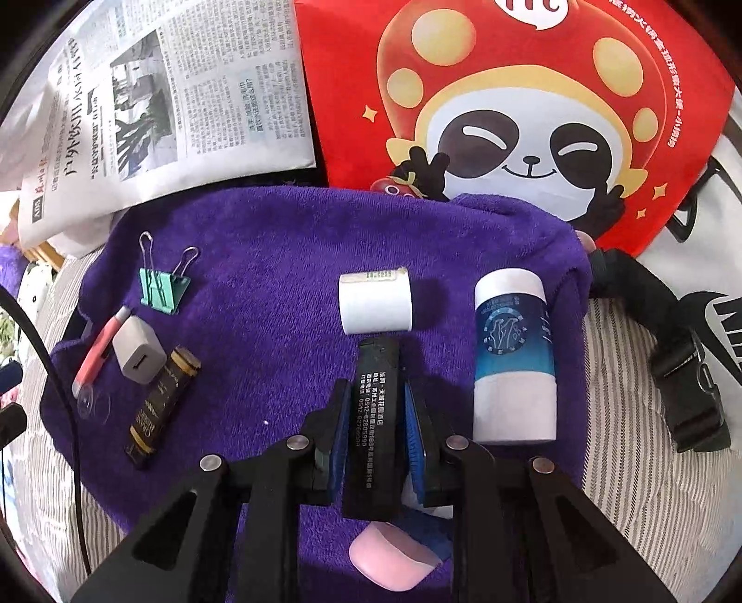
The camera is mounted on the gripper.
Between the blue-and-white bottle and the white roll, which is at greater depth? Use a full sentence.
=> Between the white roll and the blue-and-white bottle, the one that lies farther from the camera is the white roll.
For my lab report, what is the width of the white roll (centimeters)? A rough figure will do. Use a full sentence.
=> A gripper closing on the white roll needs an opening of about 3cm.
what depth is the black printed box at
Report lengths in centimeters. A rough figure will do. Use a full sentence.
=> Measured from the camera, the black printed box is 11cm away.
